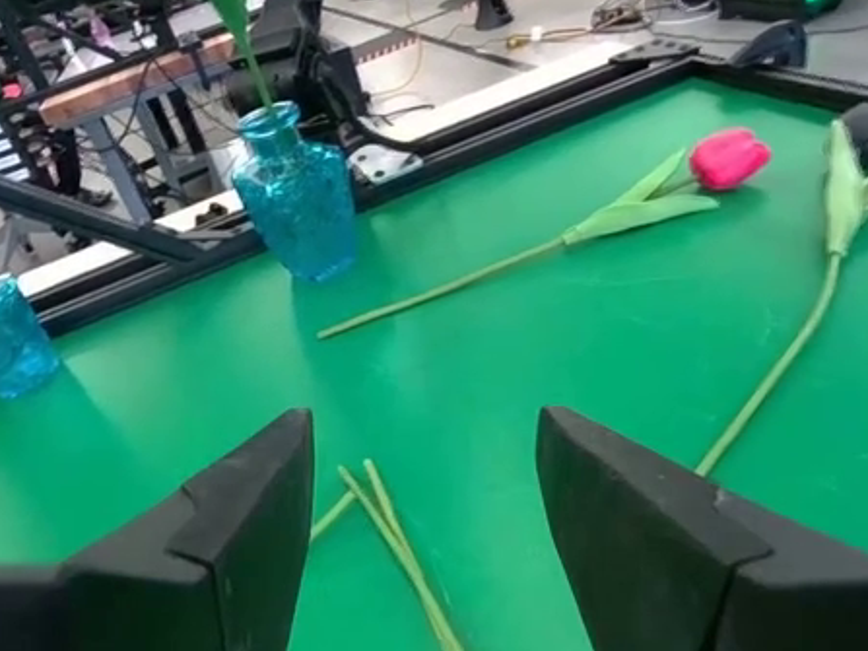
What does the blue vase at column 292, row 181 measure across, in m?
0.078 m
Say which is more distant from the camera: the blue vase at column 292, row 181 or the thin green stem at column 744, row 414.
the blue vase
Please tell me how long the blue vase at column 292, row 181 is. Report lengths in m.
0.133 m
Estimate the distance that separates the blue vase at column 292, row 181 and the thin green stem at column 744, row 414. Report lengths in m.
0.311 m
